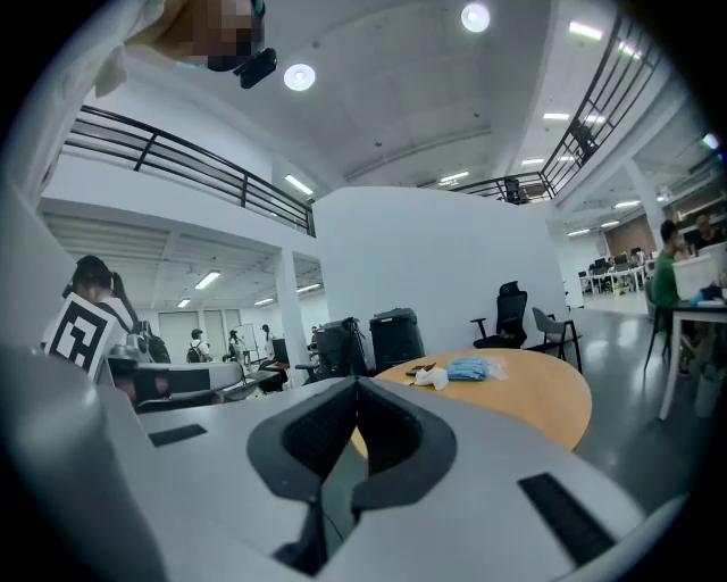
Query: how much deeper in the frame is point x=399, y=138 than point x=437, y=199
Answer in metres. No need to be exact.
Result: by 1.8 m
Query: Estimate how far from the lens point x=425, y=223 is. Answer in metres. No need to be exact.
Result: Approximately 2.5 m.
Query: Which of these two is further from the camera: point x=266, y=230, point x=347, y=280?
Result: Point x=347, y=280, by depth.
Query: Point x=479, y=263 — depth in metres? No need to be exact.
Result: Approximately 2.1 m.
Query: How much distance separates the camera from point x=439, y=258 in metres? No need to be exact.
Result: Its depth is about 2.4 m.
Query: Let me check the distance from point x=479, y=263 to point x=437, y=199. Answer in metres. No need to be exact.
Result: 1.2 m
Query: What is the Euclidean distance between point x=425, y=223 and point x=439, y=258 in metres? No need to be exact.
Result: They're about 0.6 m apart.
